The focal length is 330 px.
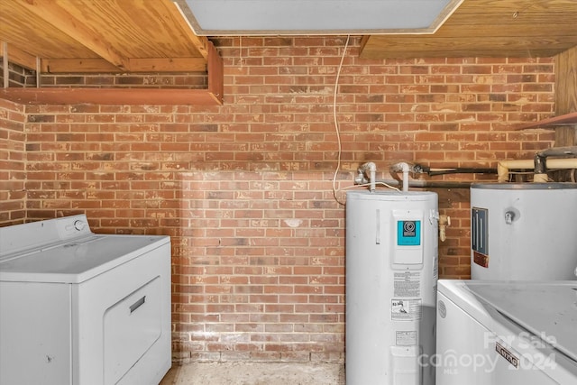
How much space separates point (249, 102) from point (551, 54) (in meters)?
2.08

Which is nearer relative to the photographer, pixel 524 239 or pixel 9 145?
pixel 524 239

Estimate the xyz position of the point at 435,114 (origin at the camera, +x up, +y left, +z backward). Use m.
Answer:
(0.55, -1.03, -2.34)

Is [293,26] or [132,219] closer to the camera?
[293,26]

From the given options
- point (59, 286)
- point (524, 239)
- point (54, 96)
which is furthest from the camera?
point (54, 96)

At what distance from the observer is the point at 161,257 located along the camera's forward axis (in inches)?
80.4

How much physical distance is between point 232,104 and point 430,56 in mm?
1414

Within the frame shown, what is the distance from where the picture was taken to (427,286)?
1.86m

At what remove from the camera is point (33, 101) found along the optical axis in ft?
7.22

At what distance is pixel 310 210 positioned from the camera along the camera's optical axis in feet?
7.77

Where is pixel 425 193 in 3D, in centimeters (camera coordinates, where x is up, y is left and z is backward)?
(-1, -78, -189)

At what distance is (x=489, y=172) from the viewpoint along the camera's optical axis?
2.29 metres

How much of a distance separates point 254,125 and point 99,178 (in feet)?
3.86

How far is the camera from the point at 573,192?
165 cm

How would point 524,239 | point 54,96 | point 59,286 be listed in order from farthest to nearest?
point 54,96
point 524,239
point 59,286

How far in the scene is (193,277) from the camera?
7.81 feet

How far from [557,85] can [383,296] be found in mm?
1887

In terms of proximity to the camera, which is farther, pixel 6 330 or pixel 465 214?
pixel 465 214

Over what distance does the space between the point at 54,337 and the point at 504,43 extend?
2833 mm

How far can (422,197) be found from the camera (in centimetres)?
185

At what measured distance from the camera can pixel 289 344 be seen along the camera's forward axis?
237 centimetres

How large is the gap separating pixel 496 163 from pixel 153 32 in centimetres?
239

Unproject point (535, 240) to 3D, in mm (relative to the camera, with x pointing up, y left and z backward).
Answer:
(-231, -1199, -1617)
